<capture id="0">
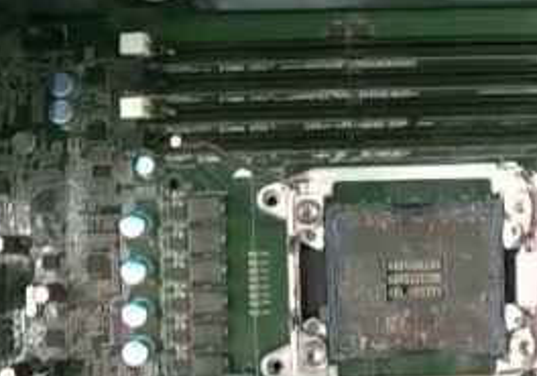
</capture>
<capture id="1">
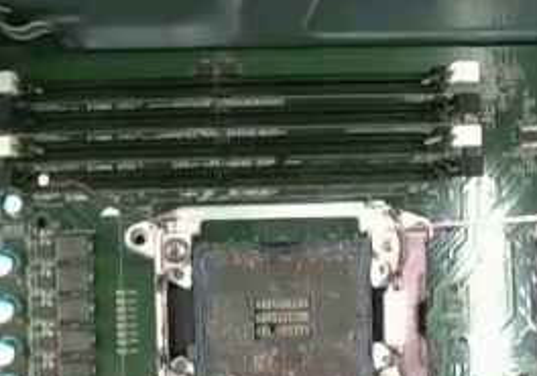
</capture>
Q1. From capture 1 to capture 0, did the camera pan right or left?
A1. Left.

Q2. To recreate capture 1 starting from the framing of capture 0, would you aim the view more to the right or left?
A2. Right.

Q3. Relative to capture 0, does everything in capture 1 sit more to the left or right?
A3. Left.

